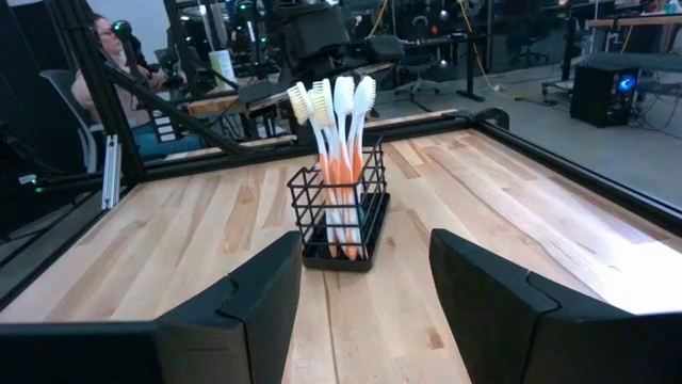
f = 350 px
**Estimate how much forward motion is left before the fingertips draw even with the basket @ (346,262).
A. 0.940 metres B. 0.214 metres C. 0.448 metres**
B.

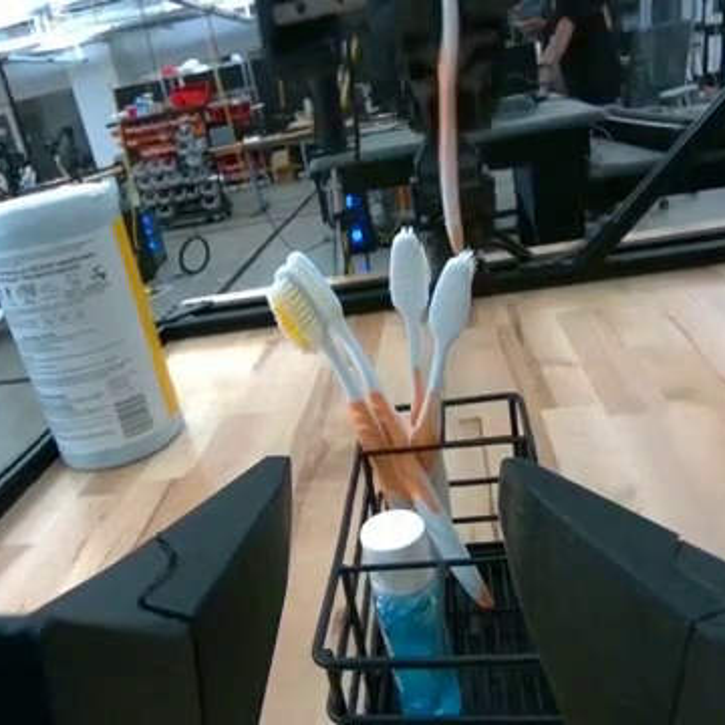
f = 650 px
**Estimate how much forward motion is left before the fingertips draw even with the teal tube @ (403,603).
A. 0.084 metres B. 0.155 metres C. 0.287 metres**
A.

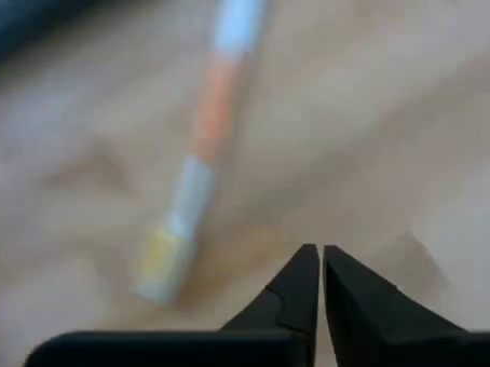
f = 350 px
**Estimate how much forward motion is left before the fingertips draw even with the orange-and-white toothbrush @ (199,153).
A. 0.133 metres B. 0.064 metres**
B.

